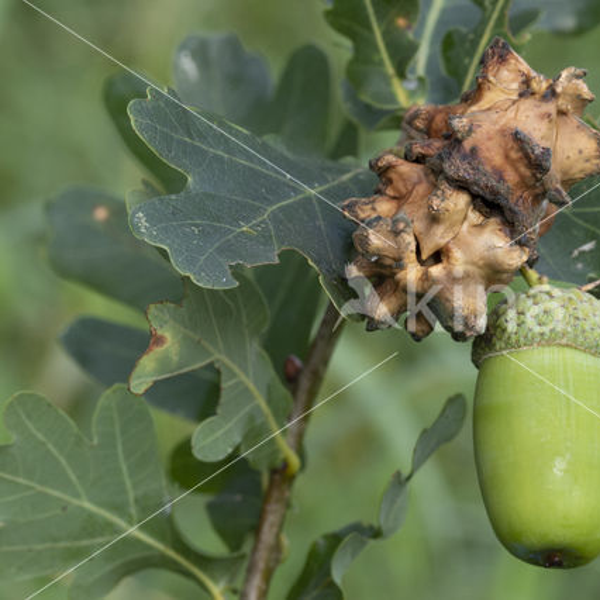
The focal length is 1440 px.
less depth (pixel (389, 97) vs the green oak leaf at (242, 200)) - the green oak leaf at (242, 200)
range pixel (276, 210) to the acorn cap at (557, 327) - 1.3 inches
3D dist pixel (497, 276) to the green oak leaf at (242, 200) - 1.2 inches
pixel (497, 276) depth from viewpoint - 6.1 inches
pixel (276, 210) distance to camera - 6.3 inches
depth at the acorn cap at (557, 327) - 6.3 inches
